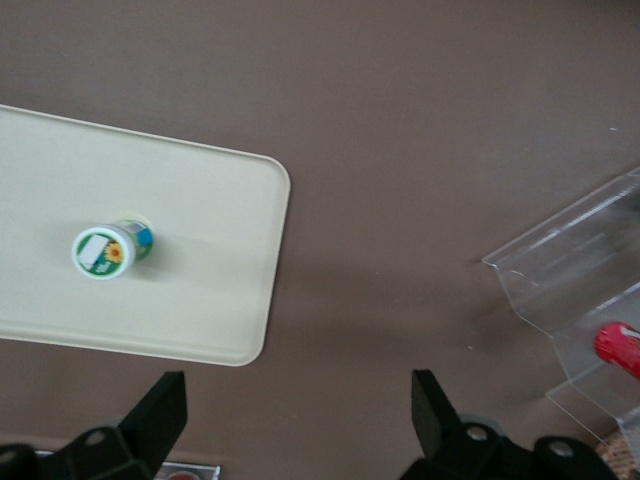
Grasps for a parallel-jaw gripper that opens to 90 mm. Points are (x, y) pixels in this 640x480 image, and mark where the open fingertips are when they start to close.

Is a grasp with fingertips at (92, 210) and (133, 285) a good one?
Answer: Yes

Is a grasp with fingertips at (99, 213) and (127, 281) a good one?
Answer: Yes

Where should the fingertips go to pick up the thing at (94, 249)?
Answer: [[96, 216], [130, 279]]

